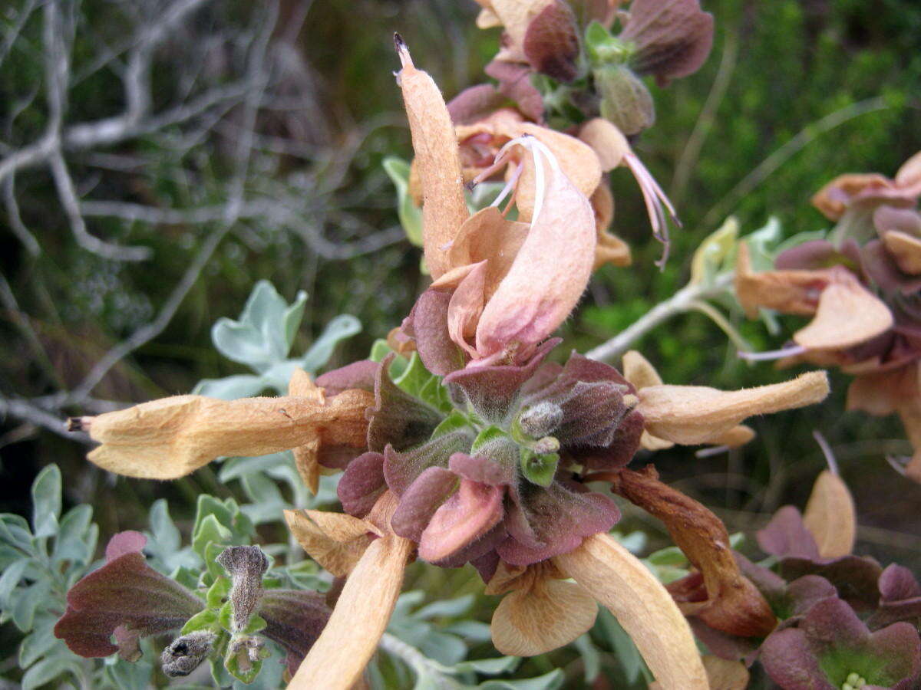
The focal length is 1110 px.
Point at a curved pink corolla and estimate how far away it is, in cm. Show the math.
Position in the image: (542, 265)
Opposite edges: (514, 351), (567, 179)
Span in pixels = √((567 - 514)² + (351 - 179)²) = 180 px
Actual span ≈ 2.4 cm
Distance from the camera = focal length × actual span / span in pixels = 1110 × 2.4 / 180 = 14.8 cm
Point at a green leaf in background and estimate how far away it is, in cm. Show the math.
Position in the image: (259, 328)
Opposite edges: (225, 356), (305, 293)
Span in pixels = √((305 - 225)² + (356 - 293)²) = 102 px
Actual span ≈ 2.0 cm
Distance from the camera = focal length × actual span / span in pixels = 1110 × 2.0 / 102 = 21.8 cm
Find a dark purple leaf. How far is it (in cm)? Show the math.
Position in the image: (123, 603)
Opposite edges: (56, 636), (170, 579)
Span in pixels = √((170 - 56)² + (636 - 579)²) = 127 px
Actual span ≈ 1.9 cm
Distance from the camera = focal length × actual span / span in pixels = 1110 × 1.9 / 127 = 16.6 cm
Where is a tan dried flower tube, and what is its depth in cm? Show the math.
Position in the image: (217, 428)
Opposite edges: (74, 426), (372, 404)
Span in pixels = √((372 - 74)² + (426 - 404)²) = 299 px
Actual span ≈ 3.9 cm
Distance from the camera = focal length × actual span / span in pixels = 1110 × 3.9 / 299 = 14.5 cm
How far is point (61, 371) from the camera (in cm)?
31.8
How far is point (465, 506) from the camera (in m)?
0.144
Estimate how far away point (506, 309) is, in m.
0.145
